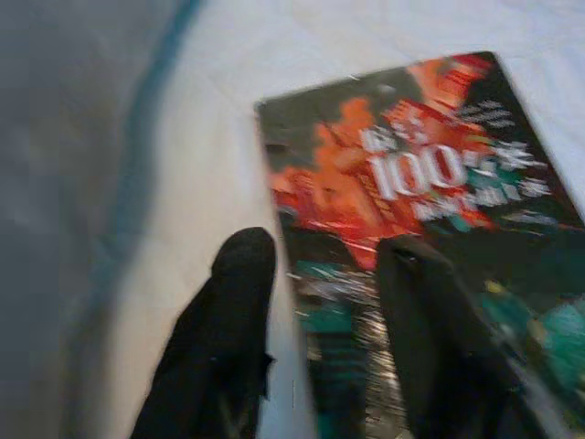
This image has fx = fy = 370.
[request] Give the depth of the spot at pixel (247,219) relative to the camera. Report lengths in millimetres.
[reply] 193 mm
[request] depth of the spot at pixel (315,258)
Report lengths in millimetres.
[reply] 180 mm
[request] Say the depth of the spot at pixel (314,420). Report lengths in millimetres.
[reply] 155 mm
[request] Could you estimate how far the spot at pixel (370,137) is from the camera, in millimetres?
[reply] 205 mm
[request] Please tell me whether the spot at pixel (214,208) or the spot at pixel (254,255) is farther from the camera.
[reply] The spot at pixel (214,208)
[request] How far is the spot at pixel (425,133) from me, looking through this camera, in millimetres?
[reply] 203 mm
